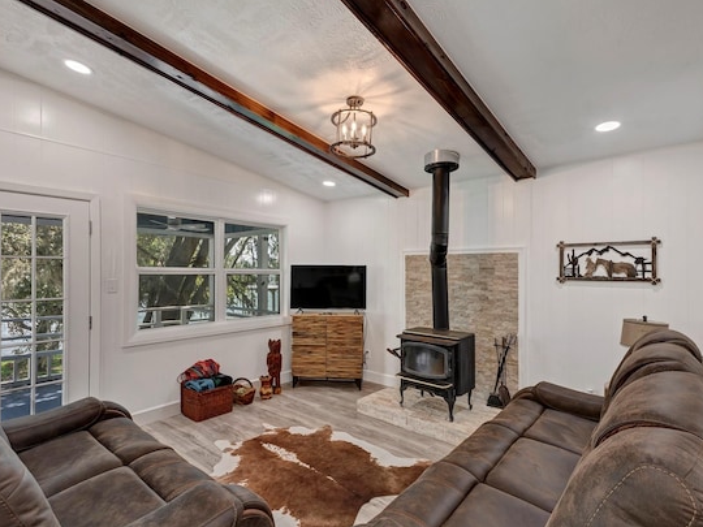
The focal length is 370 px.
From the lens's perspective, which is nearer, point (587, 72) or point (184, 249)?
point (587, 72)

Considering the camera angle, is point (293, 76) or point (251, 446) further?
point (251, 446)

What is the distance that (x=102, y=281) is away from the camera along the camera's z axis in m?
3.16

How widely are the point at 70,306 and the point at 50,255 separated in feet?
1.42

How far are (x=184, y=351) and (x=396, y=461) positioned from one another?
91.4 inches

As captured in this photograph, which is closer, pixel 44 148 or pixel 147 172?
pixel 44 148

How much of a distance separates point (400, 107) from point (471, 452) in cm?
226

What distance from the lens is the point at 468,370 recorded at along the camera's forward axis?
349cm

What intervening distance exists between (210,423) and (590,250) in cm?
380

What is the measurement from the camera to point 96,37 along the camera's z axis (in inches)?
85.2

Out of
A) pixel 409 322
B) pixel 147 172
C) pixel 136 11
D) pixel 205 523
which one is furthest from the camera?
pixel 409 322

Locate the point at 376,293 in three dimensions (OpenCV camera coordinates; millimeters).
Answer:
(318, 388, 4812)

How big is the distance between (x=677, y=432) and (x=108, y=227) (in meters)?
3.78

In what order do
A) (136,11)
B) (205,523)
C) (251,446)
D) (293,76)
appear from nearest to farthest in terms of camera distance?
(205,523) < (136,11) < (293,76) < (251,446)

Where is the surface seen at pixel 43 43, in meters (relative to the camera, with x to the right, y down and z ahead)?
(-2.00, -1.42, 2.36)

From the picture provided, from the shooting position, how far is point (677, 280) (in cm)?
301

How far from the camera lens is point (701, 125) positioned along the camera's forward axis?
267 centimetres

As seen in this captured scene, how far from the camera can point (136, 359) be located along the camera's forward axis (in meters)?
3.37

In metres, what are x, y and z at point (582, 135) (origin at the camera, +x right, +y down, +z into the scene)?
(1.79, -0.99, 2.94)

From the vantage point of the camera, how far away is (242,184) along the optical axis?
426cm

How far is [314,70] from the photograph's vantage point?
2.37 meters

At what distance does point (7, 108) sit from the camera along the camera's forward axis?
2.68 metres

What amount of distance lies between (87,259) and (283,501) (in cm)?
248
